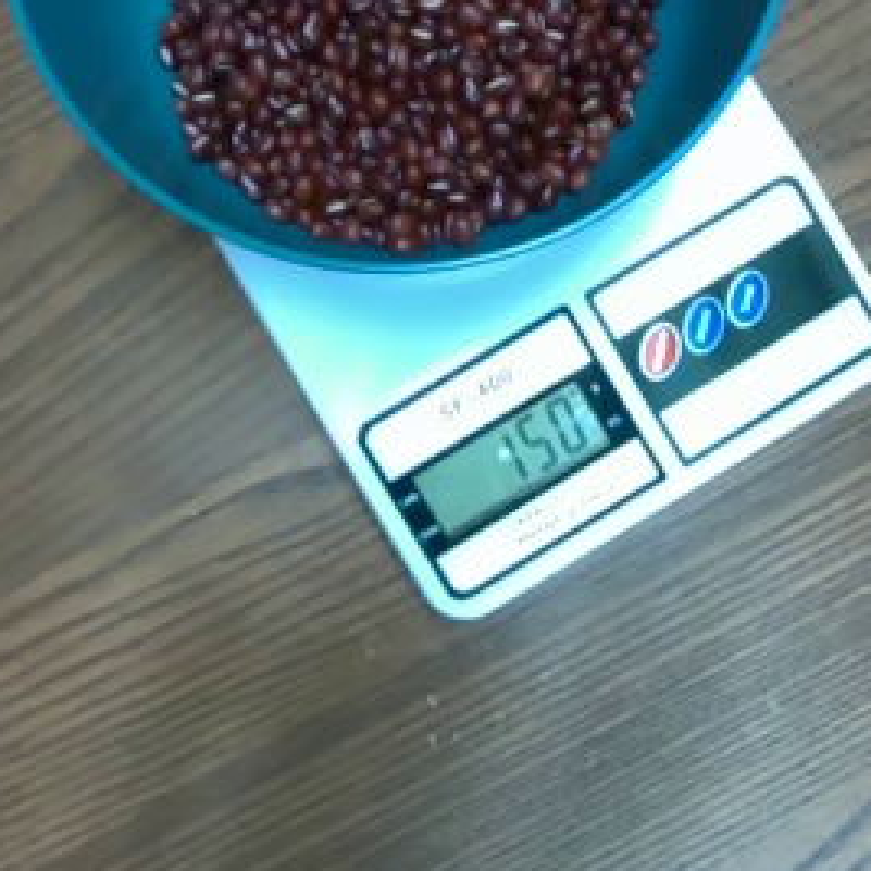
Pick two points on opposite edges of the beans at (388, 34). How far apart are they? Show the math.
Physical size ≈ 12.7 cm
Edges: (161, 34), (657, 34)
Apparent size = 657 - 161 = 496 px
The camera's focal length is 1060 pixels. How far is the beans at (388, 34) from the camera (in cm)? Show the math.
Depth = focal length · physical size / apparent size = 1060 · 12.7 / 496 = 27.1 cm
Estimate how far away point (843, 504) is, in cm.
30.9
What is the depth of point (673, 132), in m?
0.234
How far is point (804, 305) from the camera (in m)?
0.295
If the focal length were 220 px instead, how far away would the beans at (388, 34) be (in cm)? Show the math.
Depth = focal length · physical size / apparent size = 220 · 12.7 / 496 = 5.6 cm
